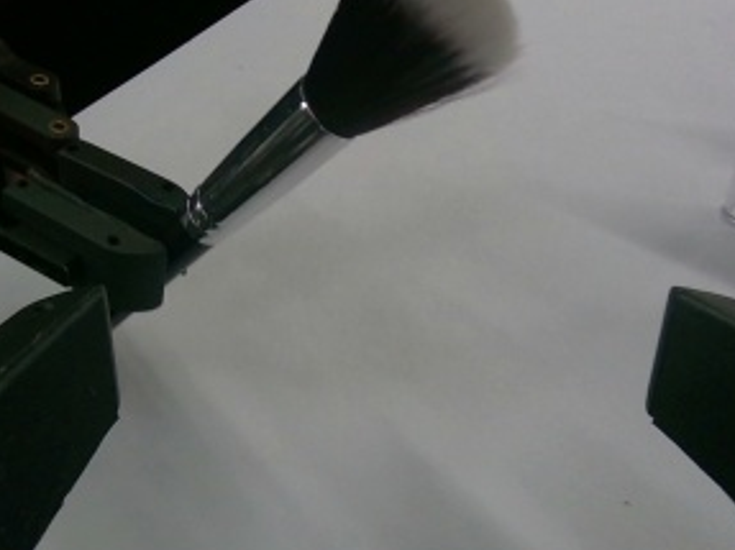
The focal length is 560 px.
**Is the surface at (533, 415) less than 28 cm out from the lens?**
yes

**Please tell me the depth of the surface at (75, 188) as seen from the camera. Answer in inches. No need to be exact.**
6 in

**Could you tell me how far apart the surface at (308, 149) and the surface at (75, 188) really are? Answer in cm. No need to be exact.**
8 cm

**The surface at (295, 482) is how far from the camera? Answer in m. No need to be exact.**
0.20 m

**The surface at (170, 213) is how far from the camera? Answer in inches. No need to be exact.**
5 in

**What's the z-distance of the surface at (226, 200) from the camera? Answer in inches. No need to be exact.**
5 in

